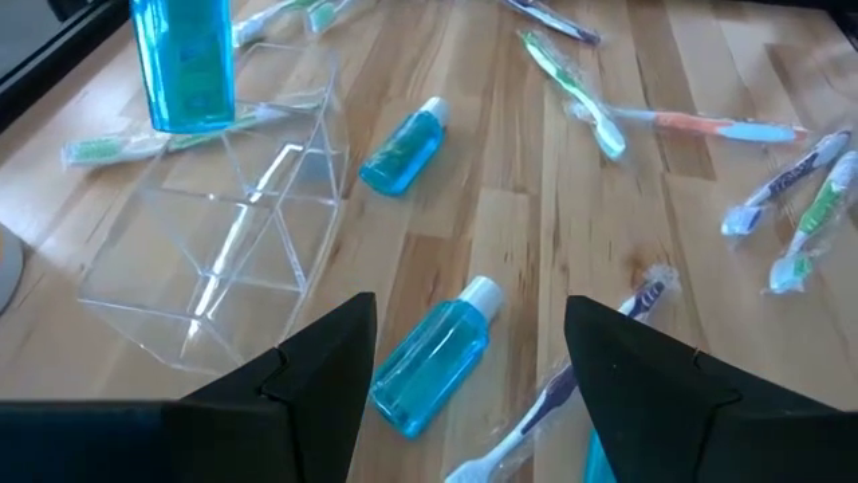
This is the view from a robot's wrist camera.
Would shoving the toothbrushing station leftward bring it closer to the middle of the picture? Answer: no
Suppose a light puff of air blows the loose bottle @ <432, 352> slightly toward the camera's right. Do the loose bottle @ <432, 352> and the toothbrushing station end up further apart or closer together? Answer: further apart
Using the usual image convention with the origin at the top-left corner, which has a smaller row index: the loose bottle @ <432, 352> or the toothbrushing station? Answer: the toothbrushing station
